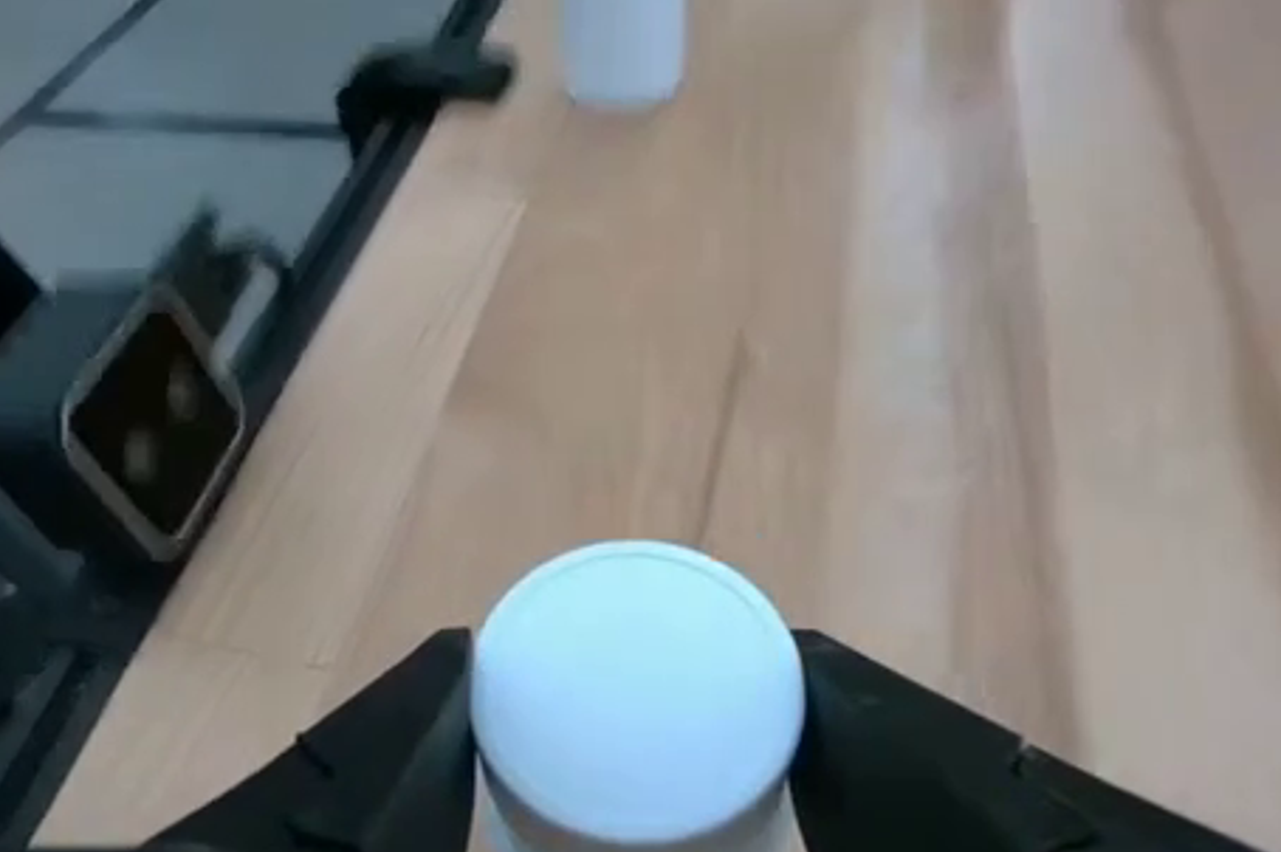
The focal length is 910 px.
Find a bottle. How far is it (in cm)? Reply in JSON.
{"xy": [608, 86], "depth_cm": 29.6}
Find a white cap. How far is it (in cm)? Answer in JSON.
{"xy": [639, 692], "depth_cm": 9.6}
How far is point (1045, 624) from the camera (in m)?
0.173
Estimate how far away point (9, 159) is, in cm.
197.5
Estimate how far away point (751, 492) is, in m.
0.200
